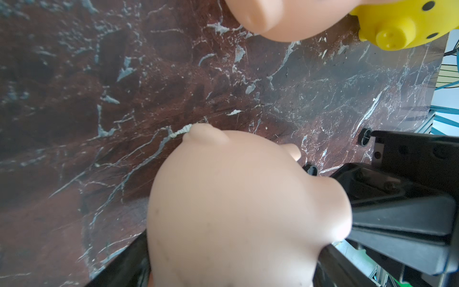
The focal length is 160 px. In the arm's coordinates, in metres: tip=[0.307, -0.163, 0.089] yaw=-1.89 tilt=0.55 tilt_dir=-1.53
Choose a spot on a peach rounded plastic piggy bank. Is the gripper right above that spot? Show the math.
Peach rounded plastic piggy bank: at (275, 219)
Going straight down, the gripper lands at: (191, 178)
Gap right in the picture ~ 0.006 m
Gap up in the picture ~ 0.028 m (measured parallel to the ground, though from here the point appears below the landing spot)
Picture right, in the arm's axes = (cos(yaw), sin(yaw)) = (cos(-1.89), sin(-1.89)) = (-0.314, -0.949)
Picture up, in the arm's axes = (-sin(yaw), cos(yaw)) = (0.949, -0.314)
Move = gap right * picture right + gap up * picture up = 0.006 * (-0.314, -0.949) + 0.028 * (0.949, -0.314) = (0.025, -0.014) m
New position = tip + move = (0.307, -0.163) + (0.025, -0.014) = (0.332, -0.177) m
Length of the move = sqrt(0.025**2 + (-0.014)**2) = 0.029 m
Lined up (within 0.02 m)? 0.029 >= 0.02, so no
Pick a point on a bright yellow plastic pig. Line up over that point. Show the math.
Bright yellow plastic pig: at (400, 25)
Going straight down, the gripper lands at: (191, 178)
Gap right in the picture ~ 0.205 m
Gap up in the picture ~ 0.136 m
Picture right, in the arm's axes = (cos(yaw), sin(yaw)) = (cos(-1.89), sin(-1.89)) = (-0.314, -0.949)
Picture up, in the arm's axes = (-sin(yaw), cos(yaw)) = (0.949, -0.314)
Move = gap right * picture right + gap up * picture up = 0.205 * (-0.314, -0.949) + 0.136 * (0.949, -0.314) = (0.065, -0.237) m
New position = tip + move = (0.307, -0.163) + (0.065, -0.237) = (0.372, -0.400) m
Length of the move = sqrt(0.065**2 + (-0.237)**2) = 0.246 m
Already lined up (within 0.02 m)? 0.246 >= 0.02, so no
